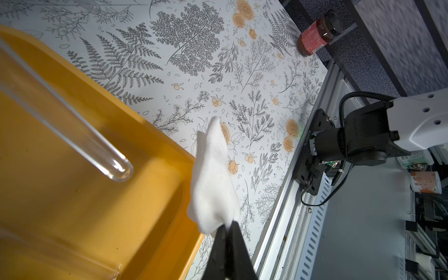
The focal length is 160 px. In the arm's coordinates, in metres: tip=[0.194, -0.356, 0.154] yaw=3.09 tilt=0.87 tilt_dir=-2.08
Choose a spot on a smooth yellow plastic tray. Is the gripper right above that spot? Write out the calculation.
Smooth yellow plastic tray: at (155, 194)
Spot straight below the gripper: (180, 207)
Gap right in the image ≈ -0.031 m
Gap up in the image ≈ 0.014 m
Image right, in the arm's axes = (cos(yaw), sin(yaw)) = (cos(3.09), sin(3.09)) = (-0.999, 0.052)
Image up, in the arm's axes = (-sin(yaw), cos(yaw)) = (-0.052, -0.999)
Move = gap right × image right + gap up × image up = -0.031 × (-0.999, 0.052) + 0.014 × (-0.052, -0.999) = (0.030, -0.016) m
Goal = tip + move = (0.194, -0.356) + (0.030, -0.016) = (0.224, -0.372) m
Distance to move = √(0.030² + (-0.016)²) = 0.034 m
Lined up (within 0.02 m)? 0.034 ≥ 0.02, so no
